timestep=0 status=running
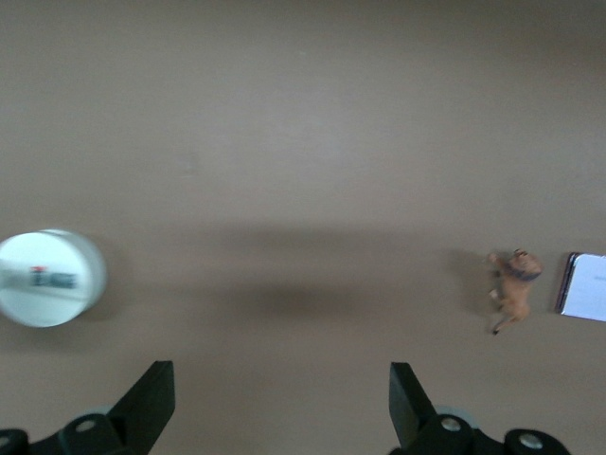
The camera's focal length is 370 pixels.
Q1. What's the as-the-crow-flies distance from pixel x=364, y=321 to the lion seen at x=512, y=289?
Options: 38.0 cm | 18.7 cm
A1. 18.7 cm

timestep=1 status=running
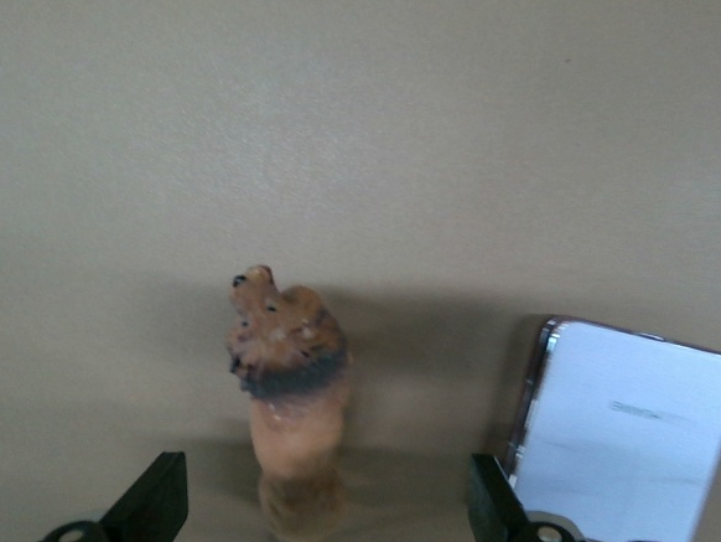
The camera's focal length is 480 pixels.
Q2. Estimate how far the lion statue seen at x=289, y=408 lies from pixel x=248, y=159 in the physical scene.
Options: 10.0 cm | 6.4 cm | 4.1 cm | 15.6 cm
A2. 10.0 cm

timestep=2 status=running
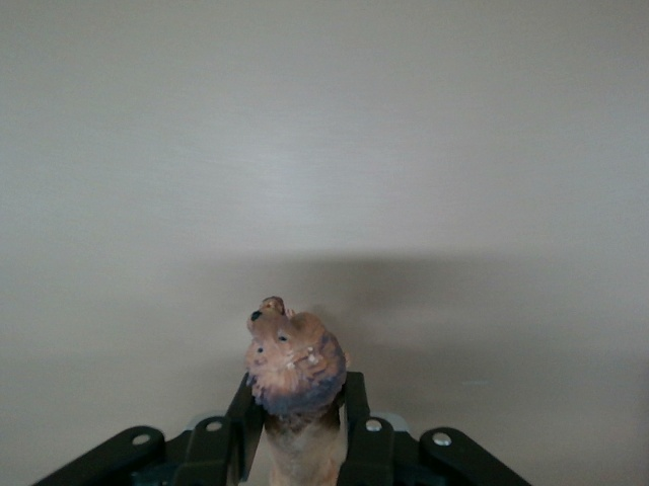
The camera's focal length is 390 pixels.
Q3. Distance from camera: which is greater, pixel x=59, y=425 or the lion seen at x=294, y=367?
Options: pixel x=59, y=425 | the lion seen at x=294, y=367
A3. pixel x=59, y=425

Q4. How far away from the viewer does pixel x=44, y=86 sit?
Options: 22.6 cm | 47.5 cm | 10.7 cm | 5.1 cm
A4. 22.6 cm

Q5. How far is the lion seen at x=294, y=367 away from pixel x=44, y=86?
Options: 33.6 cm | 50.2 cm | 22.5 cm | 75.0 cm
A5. 22.5 cm

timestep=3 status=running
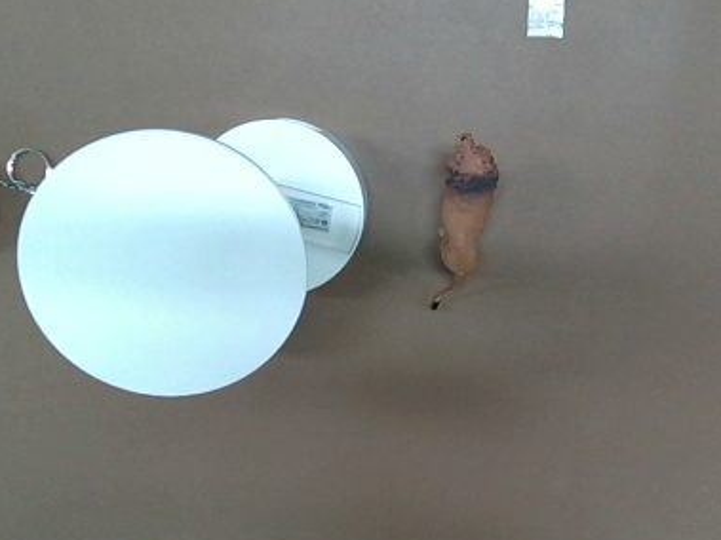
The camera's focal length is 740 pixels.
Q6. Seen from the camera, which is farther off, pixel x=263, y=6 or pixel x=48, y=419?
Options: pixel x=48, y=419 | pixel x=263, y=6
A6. pixel x=48, y=419

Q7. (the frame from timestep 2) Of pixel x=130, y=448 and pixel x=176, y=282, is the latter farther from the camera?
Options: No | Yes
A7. Yes

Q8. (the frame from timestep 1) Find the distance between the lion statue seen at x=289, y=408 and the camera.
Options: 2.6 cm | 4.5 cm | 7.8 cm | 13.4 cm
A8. 13.4 cm

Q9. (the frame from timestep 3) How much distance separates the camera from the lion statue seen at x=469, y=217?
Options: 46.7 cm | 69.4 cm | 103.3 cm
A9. 46.7 cm

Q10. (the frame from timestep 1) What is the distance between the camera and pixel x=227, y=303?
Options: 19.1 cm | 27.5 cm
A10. 19.1 cm

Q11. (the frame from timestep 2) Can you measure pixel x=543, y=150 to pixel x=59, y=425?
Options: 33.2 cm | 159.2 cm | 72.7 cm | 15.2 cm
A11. 33.2 cm

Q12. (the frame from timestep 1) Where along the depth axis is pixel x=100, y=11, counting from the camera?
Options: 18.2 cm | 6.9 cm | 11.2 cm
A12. 18.2 cm

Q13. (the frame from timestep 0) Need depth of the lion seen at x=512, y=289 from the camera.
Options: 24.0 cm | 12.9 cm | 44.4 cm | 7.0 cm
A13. 44.4 cm

